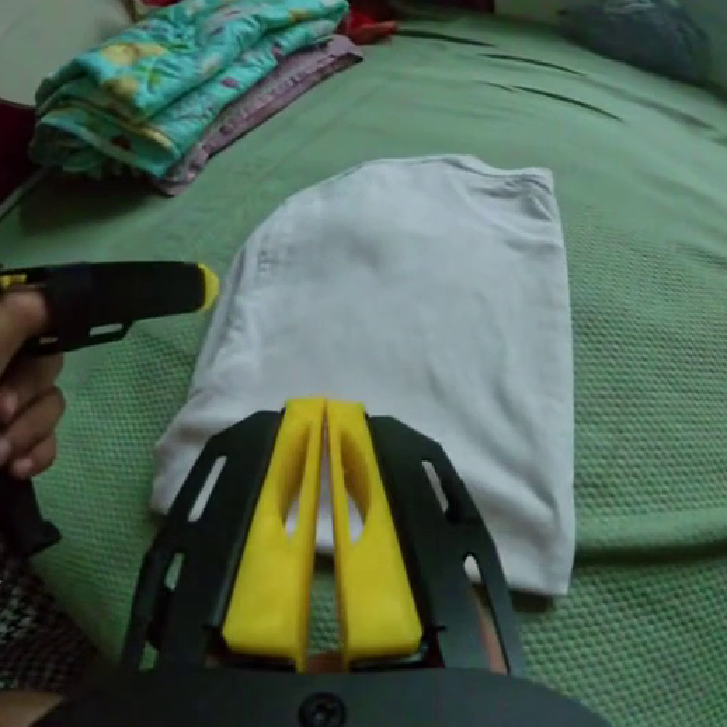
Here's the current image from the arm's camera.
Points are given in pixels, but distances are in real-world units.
The distance of point <145, 237> from point <277, 149> is about twenty centimetres.
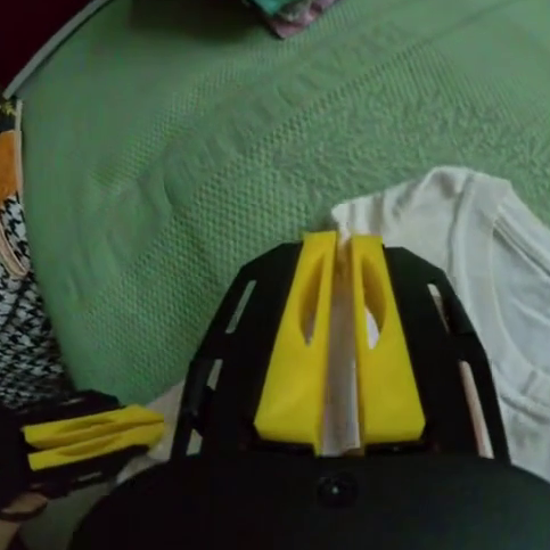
The distance of point <317, 126> from point <300, 169> is about four centimetres.
